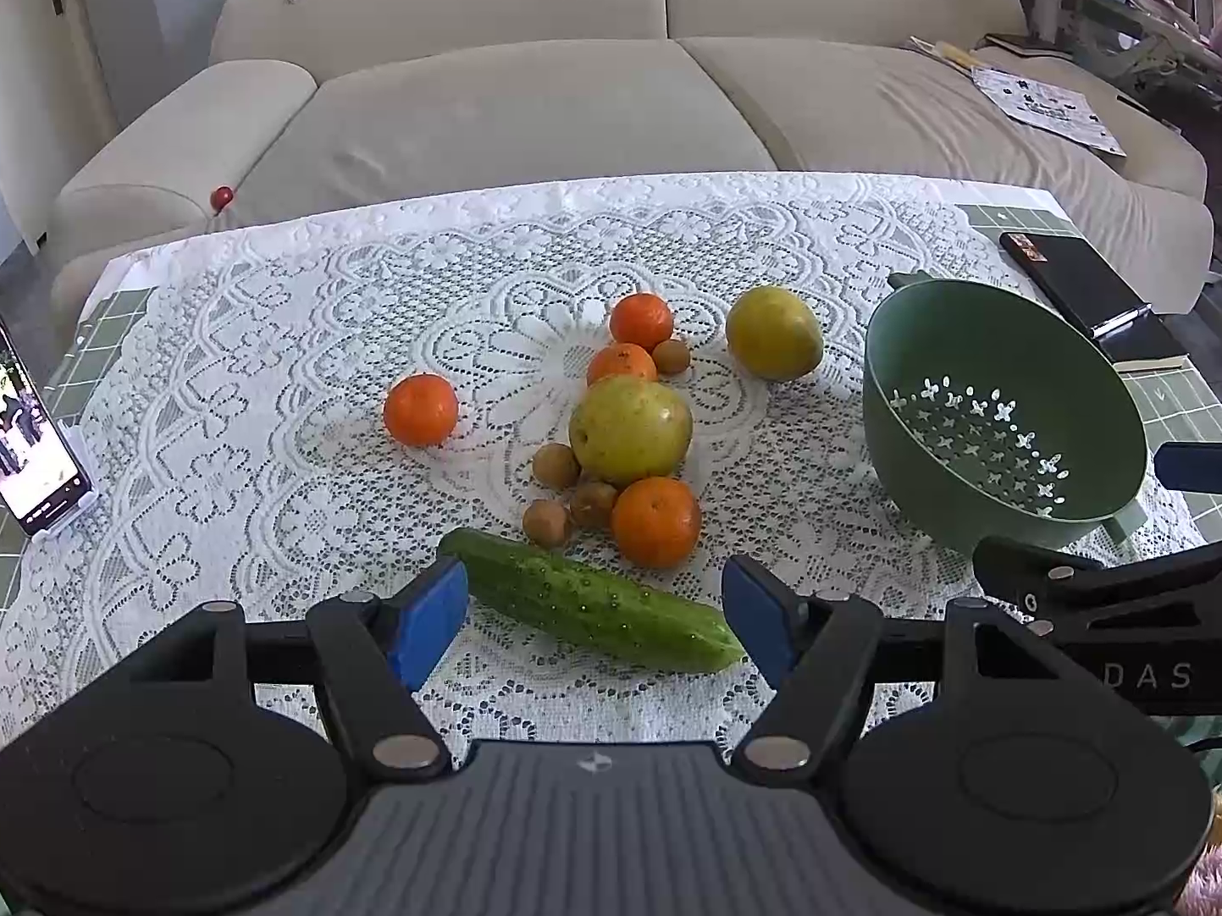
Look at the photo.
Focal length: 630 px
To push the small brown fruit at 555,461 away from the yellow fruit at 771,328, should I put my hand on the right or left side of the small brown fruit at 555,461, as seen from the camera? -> right
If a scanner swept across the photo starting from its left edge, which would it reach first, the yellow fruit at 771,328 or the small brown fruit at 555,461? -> the small brown fruit
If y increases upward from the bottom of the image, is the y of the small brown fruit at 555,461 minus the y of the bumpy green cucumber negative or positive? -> positive
